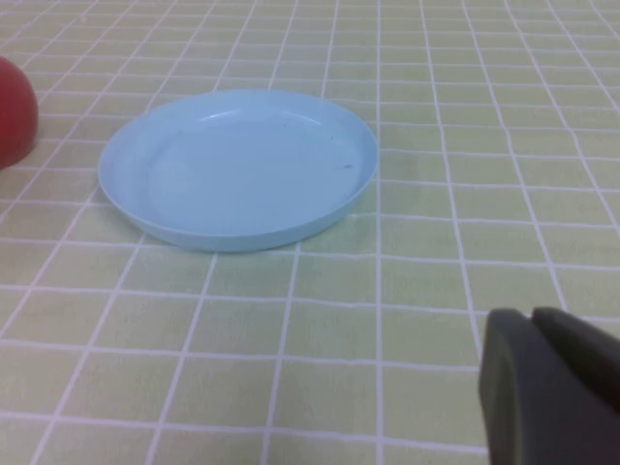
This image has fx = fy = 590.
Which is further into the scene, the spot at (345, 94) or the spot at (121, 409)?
The spot at (345, 94).

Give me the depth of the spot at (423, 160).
441 mm.

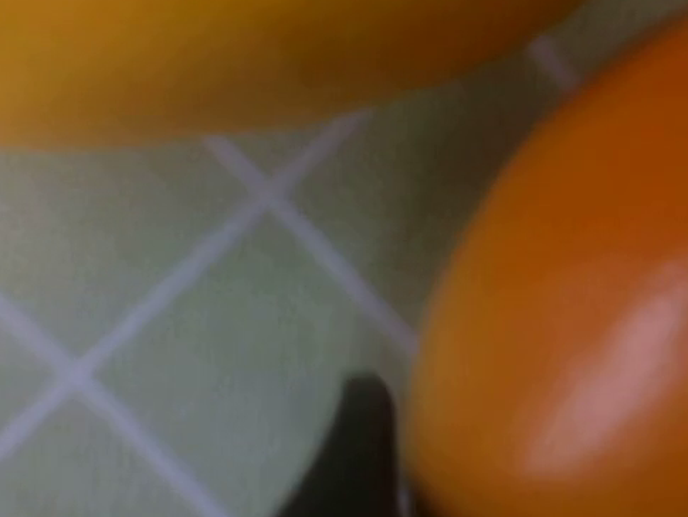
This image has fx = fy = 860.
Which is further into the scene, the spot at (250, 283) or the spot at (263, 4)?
The spot at (250, 283).

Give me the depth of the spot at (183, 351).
148 mm.

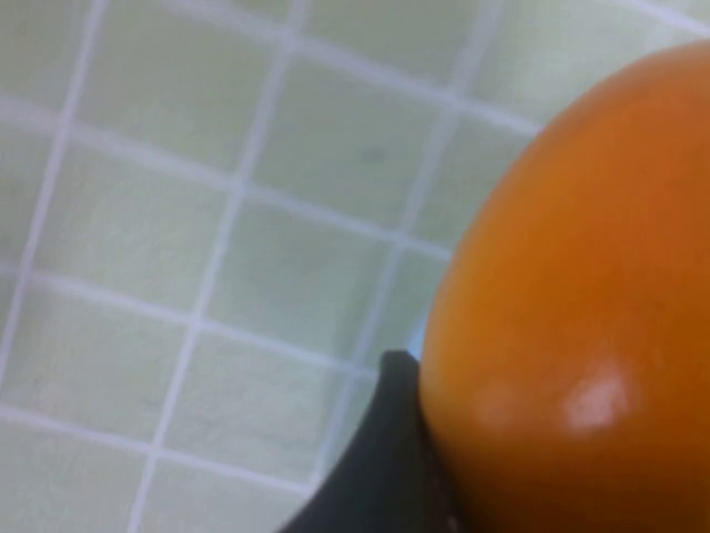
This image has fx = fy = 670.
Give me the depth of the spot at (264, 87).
207 mm.

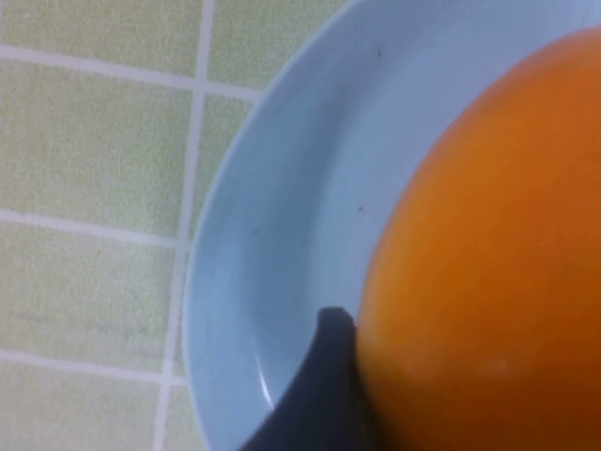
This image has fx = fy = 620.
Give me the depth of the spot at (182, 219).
171 mm.

